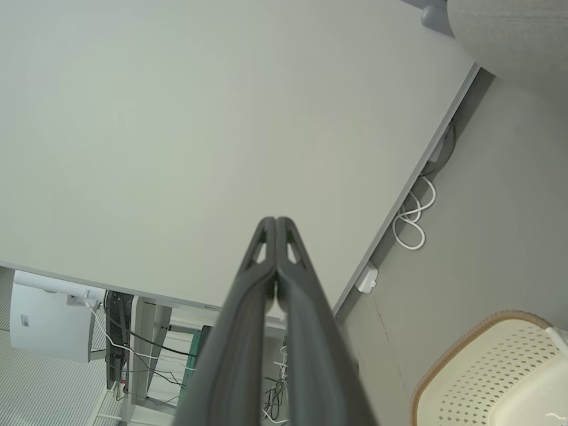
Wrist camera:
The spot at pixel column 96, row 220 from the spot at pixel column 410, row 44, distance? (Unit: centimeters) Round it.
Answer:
~90cm
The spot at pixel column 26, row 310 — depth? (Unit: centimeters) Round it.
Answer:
Around 97cm.
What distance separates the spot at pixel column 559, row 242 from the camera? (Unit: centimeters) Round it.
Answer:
47cm.
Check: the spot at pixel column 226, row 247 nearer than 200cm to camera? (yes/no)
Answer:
yes
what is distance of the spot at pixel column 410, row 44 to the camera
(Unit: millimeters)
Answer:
Close to 610mm.
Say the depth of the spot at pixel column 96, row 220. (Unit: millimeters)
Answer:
Around 789mm.
